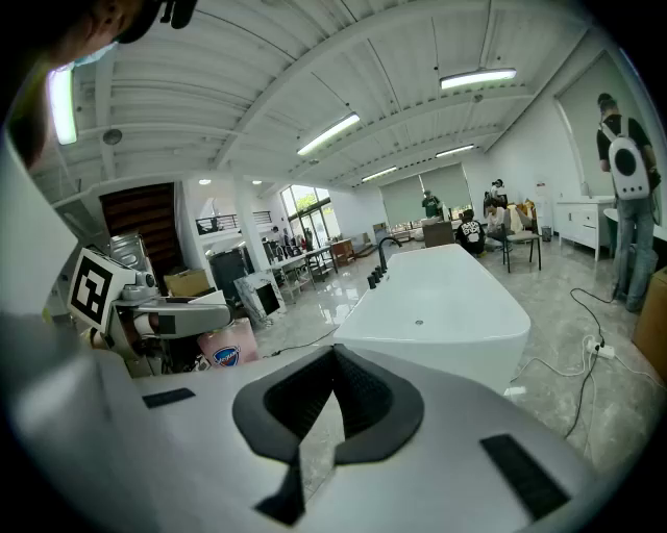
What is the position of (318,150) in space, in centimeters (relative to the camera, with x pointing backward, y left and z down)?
(-293.8, 37.3, -253.2)

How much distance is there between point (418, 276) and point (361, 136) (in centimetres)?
279.6

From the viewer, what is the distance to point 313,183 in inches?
169.14

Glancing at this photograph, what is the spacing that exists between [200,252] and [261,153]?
6.725ft

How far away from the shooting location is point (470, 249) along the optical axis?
228.6cm

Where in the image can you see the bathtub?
(438,302)

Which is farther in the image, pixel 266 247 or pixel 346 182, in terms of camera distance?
pixel 346 182

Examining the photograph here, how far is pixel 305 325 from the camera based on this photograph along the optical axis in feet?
6.326

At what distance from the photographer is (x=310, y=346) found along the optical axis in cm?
148.9

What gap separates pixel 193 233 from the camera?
6.249ft

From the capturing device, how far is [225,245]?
7.093 metres

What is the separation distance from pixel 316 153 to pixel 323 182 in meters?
1.712

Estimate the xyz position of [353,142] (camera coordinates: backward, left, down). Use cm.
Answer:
(-259.4, -35.4, -245.3)

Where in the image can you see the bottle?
(225, 346)

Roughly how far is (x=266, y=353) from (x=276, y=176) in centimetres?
351.9

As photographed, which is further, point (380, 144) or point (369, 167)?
point (369, 167)

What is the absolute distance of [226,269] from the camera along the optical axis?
2341 millimetres

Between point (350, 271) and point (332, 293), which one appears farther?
point (350, 271)

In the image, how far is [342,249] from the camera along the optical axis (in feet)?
15.629
